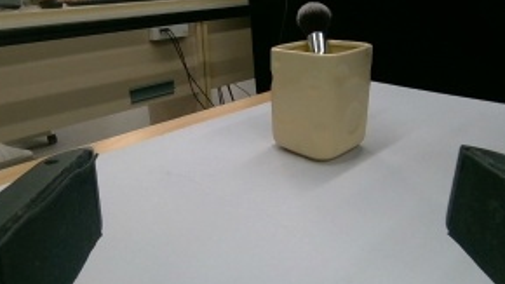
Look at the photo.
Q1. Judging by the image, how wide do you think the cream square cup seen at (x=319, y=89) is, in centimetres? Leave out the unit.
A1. 9.7

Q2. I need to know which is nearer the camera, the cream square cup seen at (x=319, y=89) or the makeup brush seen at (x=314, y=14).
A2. cream square cup

